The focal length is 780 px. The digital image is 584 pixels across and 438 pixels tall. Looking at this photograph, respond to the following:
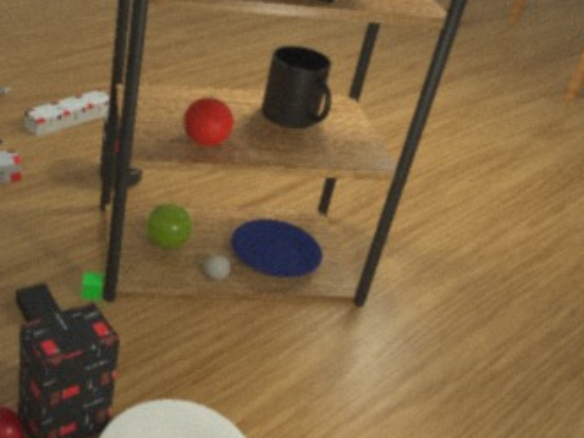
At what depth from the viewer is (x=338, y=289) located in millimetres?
1249

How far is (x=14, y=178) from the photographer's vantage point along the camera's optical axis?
130.8 cm

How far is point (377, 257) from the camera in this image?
1.19m

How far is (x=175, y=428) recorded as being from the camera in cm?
96.8

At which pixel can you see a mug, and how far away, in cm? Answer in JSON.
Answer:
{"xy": [298, 87], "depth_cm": 112.0}

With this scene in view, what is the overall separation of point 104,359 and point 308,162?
398 mm

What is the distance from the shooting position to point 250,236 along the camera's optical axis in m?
1.29

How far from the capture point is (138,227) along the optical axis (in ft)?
4.14

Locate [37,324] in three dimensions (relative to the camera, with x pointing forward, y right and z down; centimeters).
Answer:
(85.1, -28.5, 11.9)

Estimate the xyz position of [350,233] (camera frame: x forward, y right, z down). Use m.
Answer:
(1.403, 0.099, 0.023)

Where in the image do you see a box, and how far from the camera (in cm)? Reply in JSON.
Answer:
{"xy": [65, 377], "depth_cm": 84.3}

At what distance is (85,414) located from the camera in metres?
0.90

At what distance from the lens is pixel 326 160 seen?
110.2 cm
